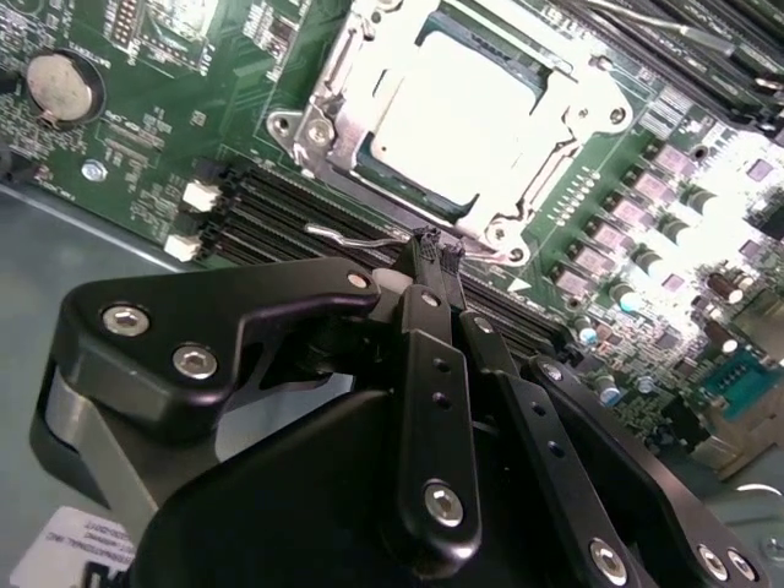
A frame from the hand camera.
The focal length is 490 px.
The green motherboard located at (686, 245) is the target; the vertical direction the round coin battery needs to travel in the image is down.
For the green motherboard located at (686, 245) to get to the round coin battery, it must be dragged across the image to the left.
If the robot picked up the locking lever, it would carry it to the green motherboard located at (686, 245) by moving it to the right in the frame.
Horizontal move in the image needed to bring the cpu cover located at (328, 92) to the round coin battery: left.
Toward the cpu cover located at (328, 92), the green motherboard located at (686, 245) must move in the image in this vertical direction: up.
